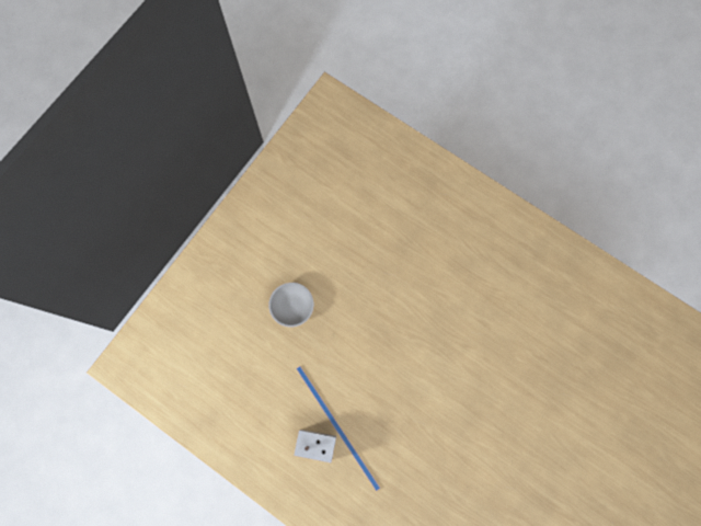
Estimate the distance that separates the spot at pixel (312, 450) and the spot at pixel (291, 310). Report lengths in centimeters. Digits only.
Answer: 24.9
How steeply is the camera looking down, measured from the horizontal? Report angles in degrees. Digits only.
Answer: 77
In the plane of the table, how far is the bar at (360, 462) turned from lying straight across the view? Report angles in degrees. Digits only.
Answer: 56
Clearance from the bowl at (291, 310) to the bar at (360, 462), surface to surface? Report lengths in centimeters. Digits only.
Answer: 7.1
